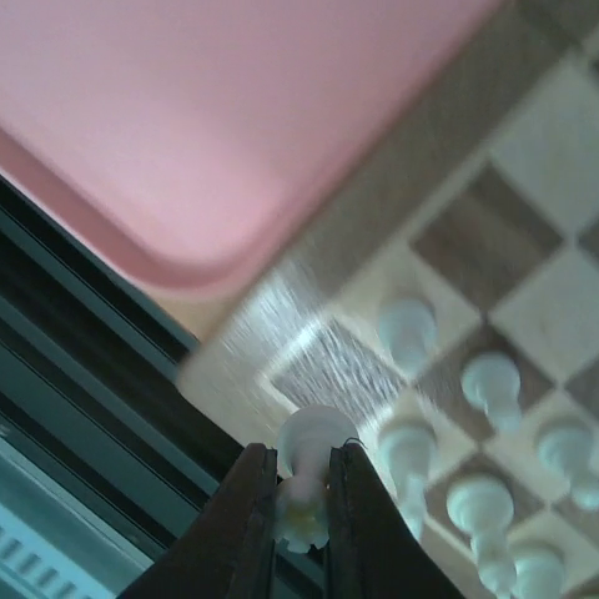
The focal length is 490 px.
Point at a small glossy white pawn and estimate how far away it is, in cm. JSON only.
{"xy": [567, 442], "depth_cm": 13.8}
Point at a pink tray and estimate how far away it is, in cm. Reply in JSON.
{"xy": [181, 131], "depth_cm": 15.4}
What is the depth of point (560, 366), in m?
0.14
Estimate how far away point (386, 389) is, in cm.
14.8
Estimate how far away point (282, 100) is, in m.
0.15
